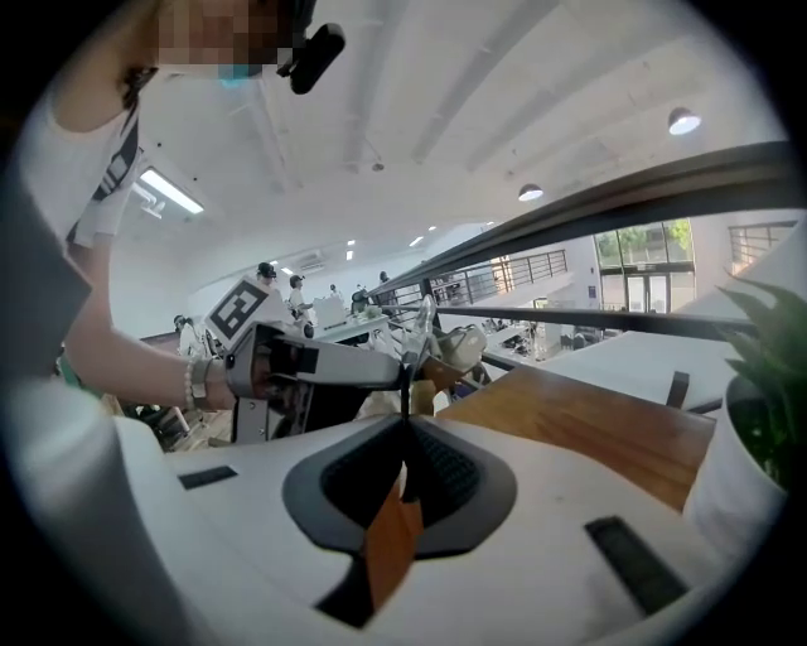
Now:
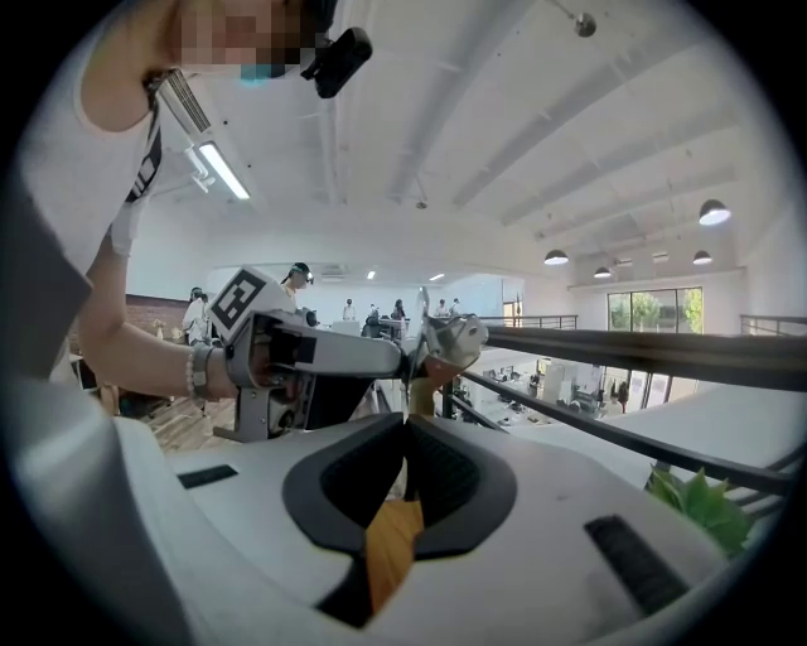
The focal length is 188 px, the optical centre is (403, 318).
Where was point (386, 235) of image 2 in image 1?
[351, 208]
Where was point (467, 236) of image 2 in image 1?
[434, 190]
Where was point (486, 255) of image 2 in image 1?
[458, 205]
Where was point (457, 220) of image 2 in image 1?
[420, 175]
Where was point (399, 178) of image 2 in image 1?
[349, 146]
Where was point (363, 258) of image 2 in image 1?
[333, 237]
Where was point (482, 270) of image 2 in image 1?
[457, 221]
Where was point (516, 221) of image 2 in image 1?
[481, 164]
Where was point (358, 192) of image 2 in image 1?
[311, 172]
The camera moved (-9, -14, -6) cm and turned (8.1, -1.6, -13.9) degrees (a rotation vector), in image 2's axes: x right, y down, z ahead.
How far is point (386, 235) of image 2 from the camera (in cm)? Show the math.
Match in image 1: (351, 208)
Lens distortion: too large to triangulate
Depth by eye ≈ 395.0 cm
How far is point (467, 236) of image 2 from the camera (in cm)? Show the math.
Match in image 1: (434, 190)
Lens distortion: too large to triangulate
Depth by eye ≈ 432.2 cm
